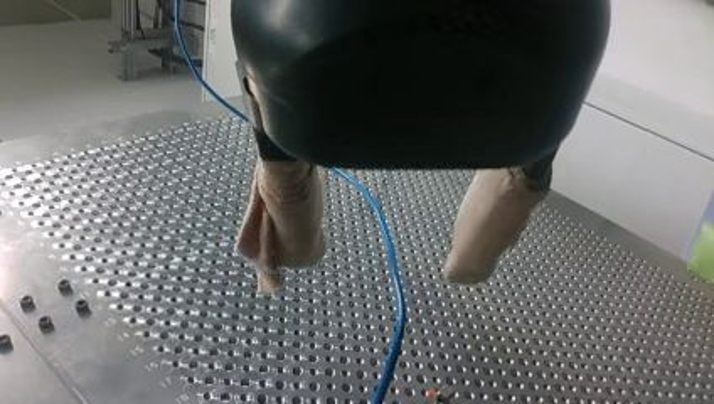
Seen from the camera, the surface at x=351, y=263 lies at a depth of 57.4 cm.
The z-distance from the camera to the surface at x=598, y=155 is 124.2 cm.
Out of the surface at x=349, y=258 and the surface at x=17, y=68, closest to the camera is the surface at x=349, y=258.
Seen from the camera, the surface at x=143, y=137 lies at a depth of 68.2 cm.
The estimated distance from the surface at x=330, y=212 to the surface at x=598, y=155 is 86.6 cm.
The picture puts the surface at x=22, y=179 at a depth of 55.6 cm.
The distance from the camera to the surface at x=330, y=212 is 64.4 cm.
